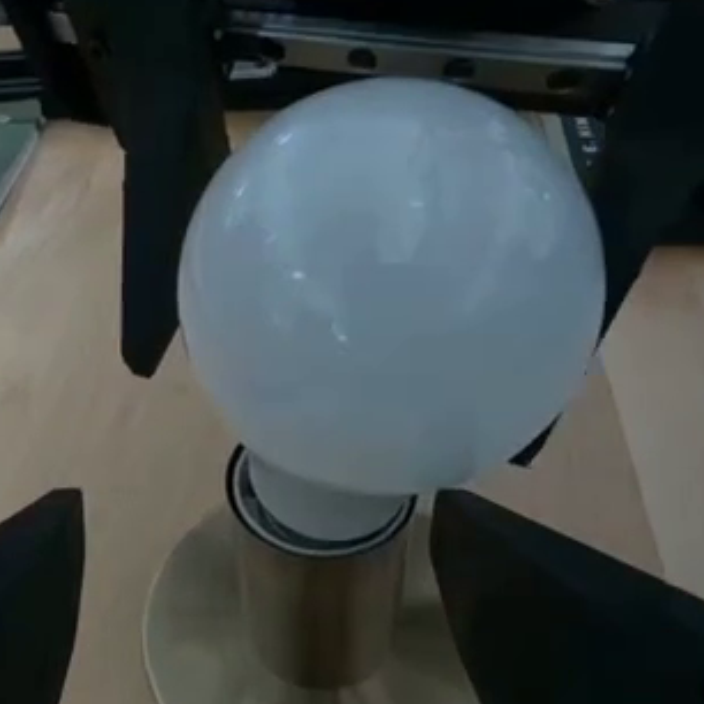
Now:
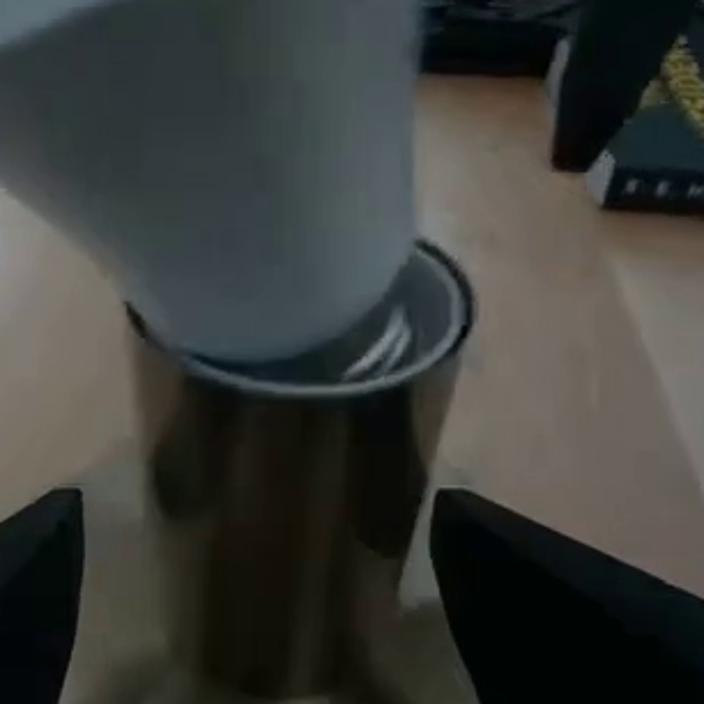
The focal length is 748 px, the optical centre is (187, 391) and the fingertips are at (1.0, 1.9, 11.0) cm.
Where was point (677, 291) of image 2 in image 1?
[641, 333]
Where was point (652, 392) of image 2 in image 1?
[615, 424]
